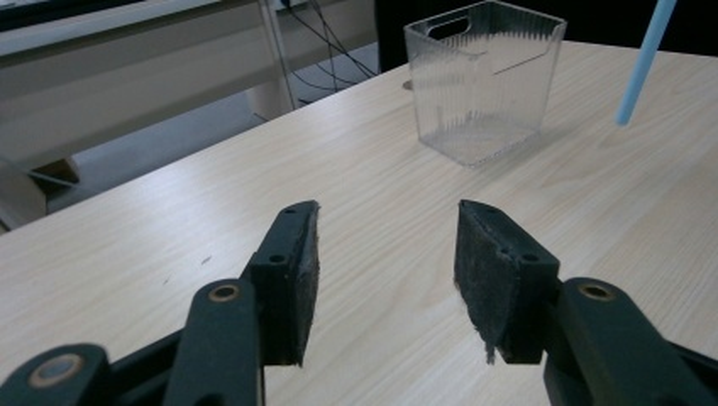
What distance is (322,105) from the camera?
508 millimetres

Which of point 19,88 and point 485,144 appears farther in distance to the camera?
point 19,88

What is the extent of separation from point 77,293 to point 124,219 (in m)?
0.092

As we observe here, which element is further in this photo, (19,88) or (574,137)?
(19,88)

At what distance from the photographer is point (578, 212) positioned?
276mm

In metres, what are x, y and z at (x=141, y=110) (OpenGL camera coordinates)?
(-0.789, 0.335, -1.324)

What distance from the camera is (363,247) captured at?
0.916 feet

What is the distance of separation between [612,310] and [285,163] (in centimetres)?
36.2

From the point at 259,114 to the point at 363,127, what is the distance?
1.746 m

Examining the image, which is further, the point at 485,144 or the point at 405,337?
the point at 485,144

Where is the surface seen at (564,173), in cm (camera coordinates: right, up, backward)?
(17.8, 2.6, -31.6)

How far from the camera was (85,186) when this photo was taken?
1.698 meters

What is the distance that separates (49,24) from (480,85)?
139.0 cm

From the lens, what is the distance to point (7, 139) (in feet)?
3.724

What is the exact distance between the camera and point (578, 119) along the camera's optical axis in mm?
384

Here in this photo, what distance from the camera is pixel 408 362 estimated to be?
20.4cm

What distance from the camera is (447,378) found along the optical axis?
0.194 m

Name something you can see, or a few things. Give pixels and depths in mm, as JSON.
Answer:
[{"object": "box", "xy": [485, 80], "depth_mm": 291}]
